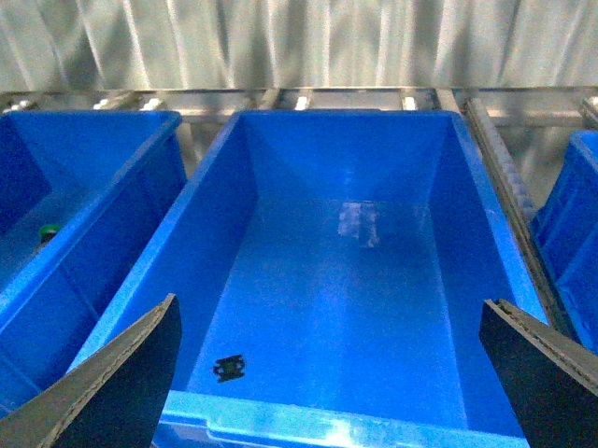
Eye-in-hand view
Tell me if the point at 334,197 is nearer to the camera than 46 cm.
nope
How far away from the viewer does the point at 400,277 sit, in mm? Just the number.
556
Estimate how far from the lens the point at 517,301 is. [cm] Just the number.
29.8
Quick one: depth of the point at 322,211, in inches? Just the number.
27.2
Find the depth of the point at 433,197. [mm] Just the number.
651
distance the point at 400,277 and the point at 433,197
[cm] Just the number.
18.0
